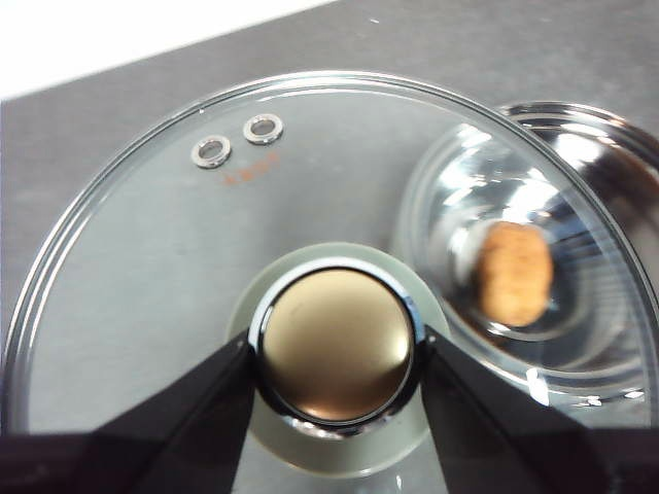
The maximum extent of the potato is roughly 0.08 metres.
The camera's distance to the potato comes out to 0.39 metres.
As far as I can tell, the lid located at column 278, row 165 is 0.49 metres from the camera.
